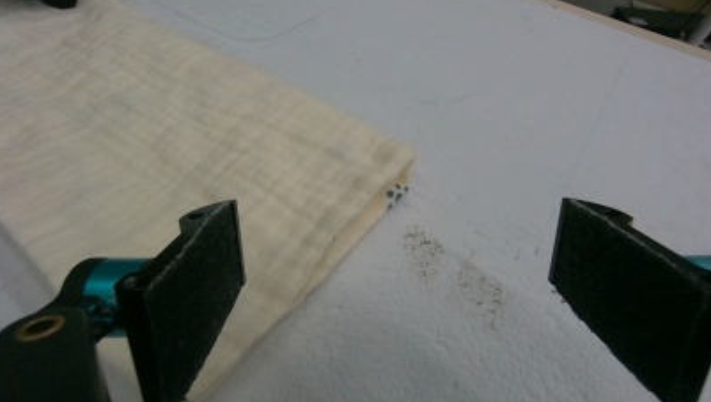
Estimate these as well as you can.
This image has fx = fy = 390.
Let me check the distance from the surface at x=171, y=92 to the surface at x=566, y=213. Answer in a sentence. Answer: The surface at x=566, y=213 lies at a distance from the surface at x=171, y=92 of about 0.212 meters.
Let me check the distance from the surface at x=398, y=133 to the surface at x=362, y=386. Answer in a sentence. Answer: The surface at x=362, y=386 lies at a distance from the surface at x=398, y=133 of about 0.132 meters.
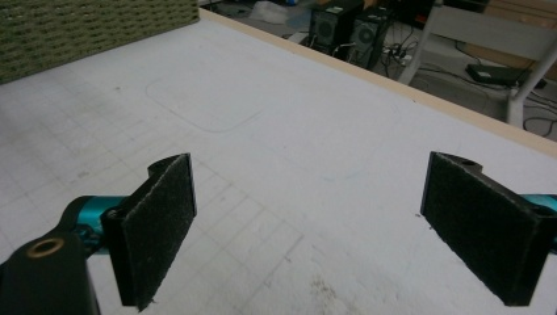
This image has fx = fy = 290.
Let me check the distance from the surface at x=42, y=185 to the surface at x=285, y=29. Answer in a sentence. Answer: The surface at x=285, y=29 lies at a distance from the surface at x=42, y=185 of about 2.357 meters.
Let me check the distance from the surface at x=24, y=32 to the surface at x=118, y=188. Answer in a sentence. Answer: The surface at x=118, y=188 lies at a distance from the surface at x=24, y=32 of about 0.256 meters.
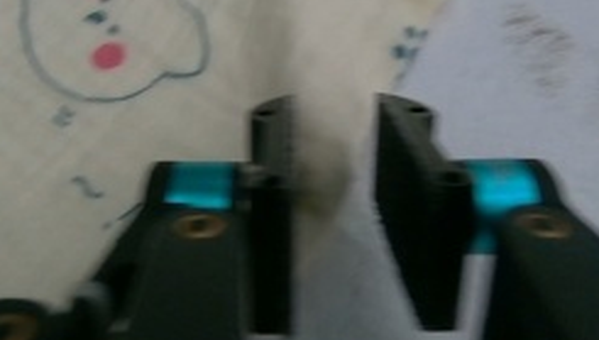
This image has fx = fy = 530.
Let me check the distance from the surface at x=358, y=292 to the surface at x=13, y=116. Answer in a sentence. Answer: The surface at x=13, y=116 lies at a distance from the surface at x=358, y=292 of about 0.089 meters.
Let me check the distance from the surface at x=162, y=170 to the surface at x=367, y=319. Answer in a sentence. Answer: The surface at x=367, y=319 lies at a distance from the surface at x=162, y=170 of about 0.055 meters.
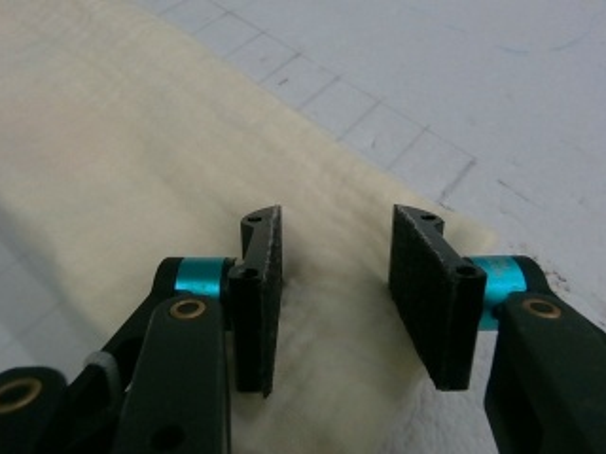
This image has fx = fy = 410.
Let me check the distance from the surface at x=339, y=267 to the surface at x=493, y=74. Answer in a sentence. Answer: The surface at x=493, y=74 lies at a distance from the surface at x=339, y=267 of about 0.114 meters.
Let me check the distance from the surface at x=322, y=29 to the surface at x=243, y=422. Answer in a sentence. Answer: The surface at x=243, y=422 lies at a distance from the surface at x=322, y=29 of about 0.151 meters.
